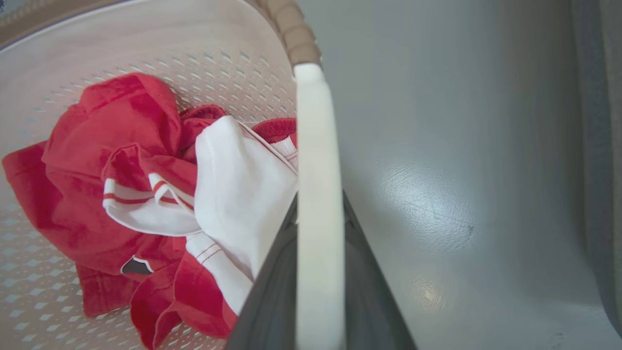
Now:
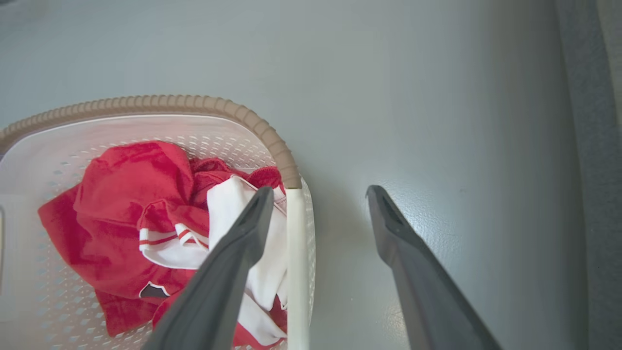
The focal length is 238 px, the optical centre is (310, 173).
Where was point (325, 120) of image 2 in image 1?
[348, 63]
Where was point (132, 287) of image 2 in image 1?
[114, 260]
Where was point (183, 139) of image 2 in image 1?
[170, 68]
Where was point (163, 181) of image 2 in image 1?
[143, 126]
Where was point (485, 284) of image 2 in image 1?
[563, 270]
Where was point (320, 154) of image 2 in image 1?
[341, 105]
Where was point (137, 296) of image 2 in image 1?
[119, 272]
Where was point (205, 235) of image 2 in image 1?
[190, 193]
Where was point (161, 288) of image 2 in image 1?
[144, 262]
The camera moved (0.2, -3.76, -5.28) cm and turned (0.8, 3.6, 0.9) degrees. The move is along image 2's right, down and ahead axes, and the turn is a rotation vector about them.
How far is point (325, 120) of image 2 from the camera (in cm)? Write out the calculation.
Match in image 1: (348, 63)
Lens distortion: small
With the camera's turn undone = (348, 63) rotated by (-0.8, -3.6, -0.9) degrees = (331, 67)
Parallax in y = 67 − 120 = -53 px
Pixels from centre = 67 − 173 = -106 px
Depth = (focal length × move down − pixels from centre × move ahead) / parallax = (238 × (-3.76) − (-106) × (-5.28)) / (-53) = (-894.88 − 559.68) / (-53) = -1454.56 / (-53) = 27.4 cm
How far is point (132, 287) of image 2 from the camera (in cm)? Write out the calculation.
Match in image 1: (114, 260)
Lens distortion: too large to triangulate
Depth ≈ 23.0 cm
